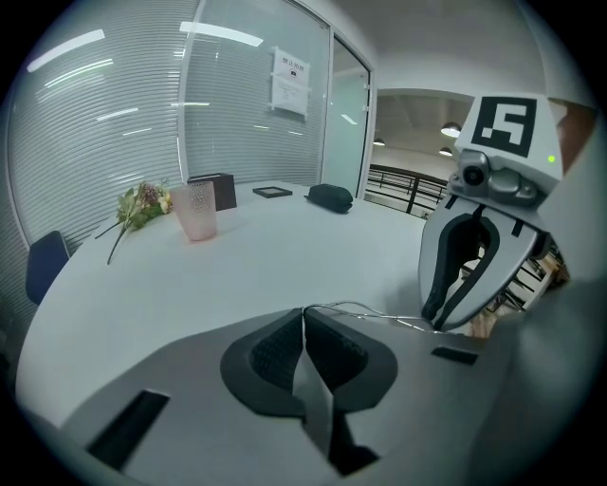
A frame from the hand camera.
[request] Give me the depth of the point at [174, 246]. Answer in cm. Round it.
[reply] 21 centimetres.
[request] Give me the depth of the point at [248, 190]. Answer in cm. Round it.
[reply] 64 centimetres.
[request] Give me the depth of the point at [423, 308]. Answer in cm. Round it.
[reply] 9 centimetres.
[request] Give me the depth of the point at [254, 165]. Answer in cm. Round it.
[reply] 84 centimetres.
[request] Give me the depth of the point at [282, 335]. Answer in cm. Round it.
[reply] 7 centimetres.
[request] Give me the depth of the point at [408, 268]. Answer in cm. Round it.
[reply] 20 centimetres.
